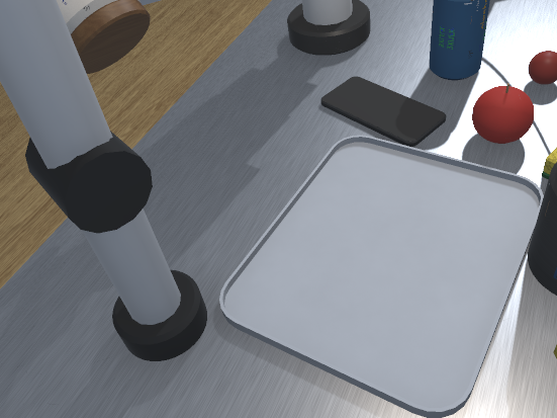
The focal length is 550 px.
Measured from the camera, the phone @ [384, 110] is 66 cm away.
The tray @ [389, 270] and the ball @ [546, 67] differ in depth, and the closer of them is the tray.
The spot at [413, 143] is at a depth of 62 cm.
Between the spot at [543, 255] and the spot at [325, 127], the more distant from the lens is the spot at [325, 127].
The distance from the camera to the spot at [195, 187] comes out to 62 cm.
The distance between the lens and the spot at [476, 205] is 54 cm.
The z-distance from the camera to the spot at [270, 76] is 76 cm.
